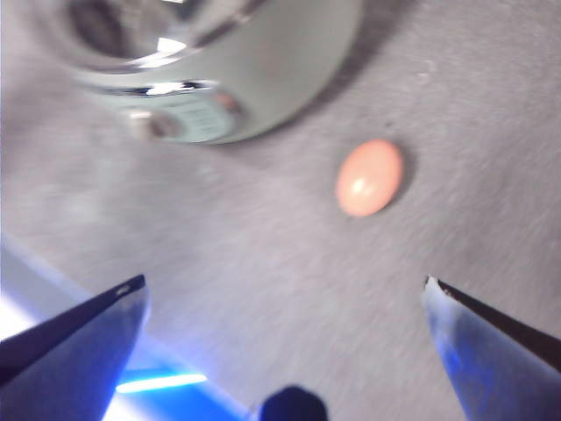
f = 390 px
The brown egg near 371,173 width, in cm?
I'd say 4.4 cm.
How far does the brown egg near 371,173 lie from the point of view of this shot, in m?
Approximately 0.285 m.
